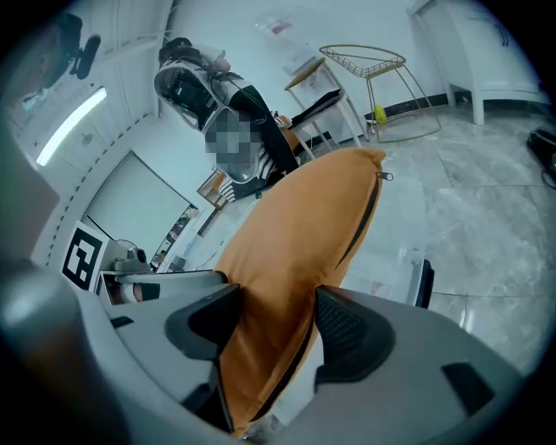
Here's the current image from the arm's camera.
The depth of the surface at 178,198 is 2.70 metres.
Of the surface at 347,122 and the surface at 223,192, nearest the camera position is the surface at 347,122.
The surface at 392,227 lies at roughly 0.40 metres from the camera.
